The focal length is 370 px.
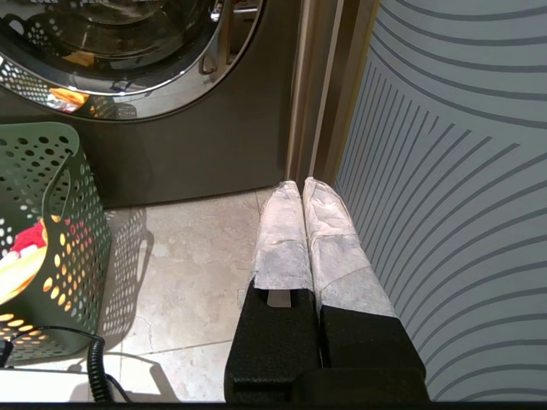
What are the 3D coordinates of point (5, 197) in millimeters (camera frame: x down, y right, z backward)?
(-16, -598, -811)

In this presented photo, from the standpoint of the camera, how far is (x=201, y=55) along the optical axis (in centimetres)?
66.9

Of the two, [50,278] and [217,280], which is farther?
[217,280]

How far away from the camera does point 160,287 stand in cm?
84.7

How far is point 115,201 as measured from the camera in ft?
3.100

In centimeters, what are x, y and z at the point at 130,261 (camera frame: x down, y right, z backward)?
(13.6, -34.7, -88.5)

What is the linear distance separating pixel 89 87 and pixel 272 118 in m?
0.378

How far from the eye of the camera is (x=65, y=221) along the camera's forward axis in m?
0.635

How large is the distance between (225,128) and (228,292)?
375 mm

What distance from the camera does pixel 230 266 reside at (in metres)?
0.889

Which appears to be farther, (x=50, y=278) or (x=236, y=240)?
(x=236, y=240)

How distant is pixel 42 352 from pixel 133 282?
0.231 m

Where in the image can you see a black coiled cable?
(96, 364)

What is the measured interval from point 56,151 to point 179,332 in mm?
461

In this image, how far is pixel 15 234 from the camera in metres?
0.861

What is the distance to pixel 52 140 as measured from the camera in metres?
0.741

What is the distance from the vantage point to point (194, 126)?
0.799 metres
